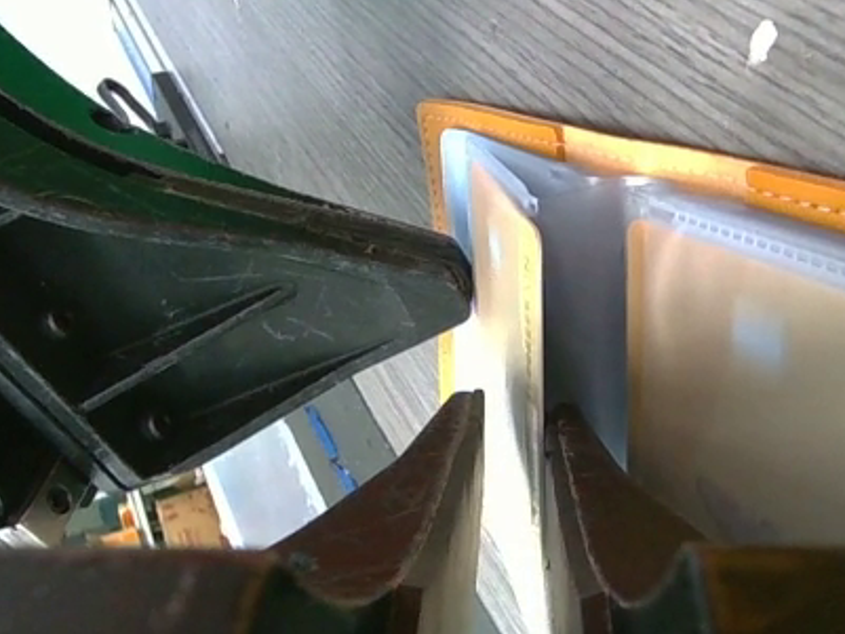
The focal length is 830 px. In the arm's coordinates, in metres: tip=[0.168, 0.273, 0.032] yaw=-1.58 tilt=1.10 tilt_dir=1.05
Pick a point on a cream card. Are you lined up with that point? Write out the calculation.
Cream card: pixel (513, 317)
Going straight down, the gripper lands at: (526, 407)
Offset right in the picture: about -0.006 m
Offset up in the picture: about 0.016 m
Picture right, in the arm's axes = (cos(yaw), sin(yaw)) = (cos(-1.58), sin(-1.58)) = (-0.009, -1.000)
Picture up, in the arm's axes = (-sin(yaw), cos(yaw)) = (1.000, -0.009)
Move = offset right * picture right + offset up * picture up = -0.006 * (-0.009, -1.000) + 0.016 * (1.000, -0.009) = (0.016, 0.006) m
New position = tip + move = (0.168, 0.273) + (0.016, 0.006) = (0.184, 0.279) m
Distance to move = sqrt(0.016^2 + 0.006^2) = 0.017 m
Lined up (within 0.02 m)? 0.017 < 0.02, so yes
